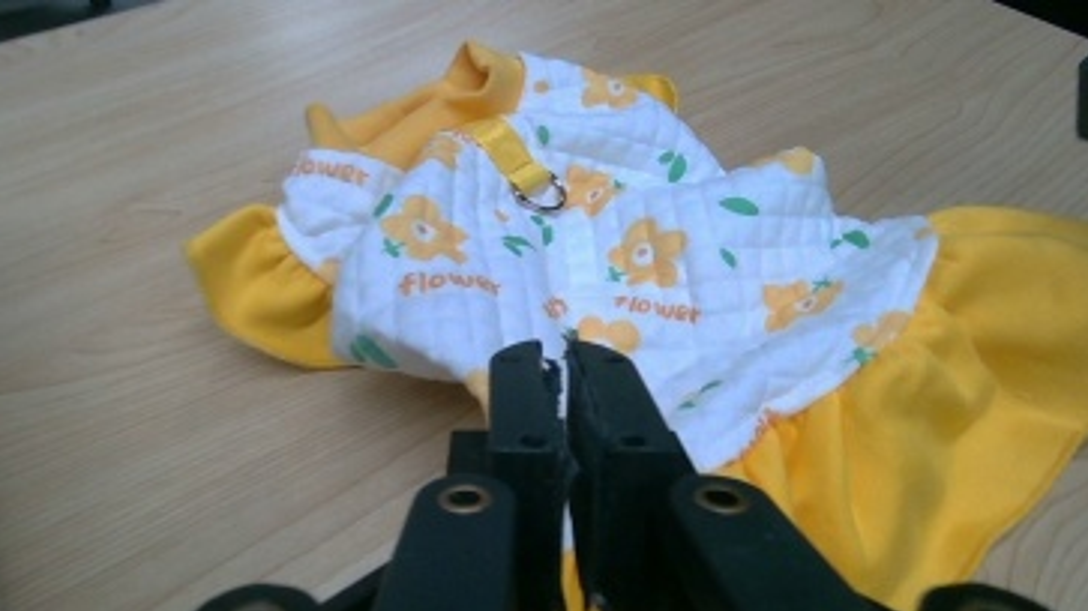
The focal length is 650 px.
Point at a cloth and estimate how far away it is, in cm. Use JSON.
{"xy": [879, 360], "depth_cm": 18.7}
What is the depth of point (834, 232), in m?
0.237
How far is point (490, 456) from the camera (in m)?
0.075
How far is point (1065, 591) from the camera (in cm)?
18.2
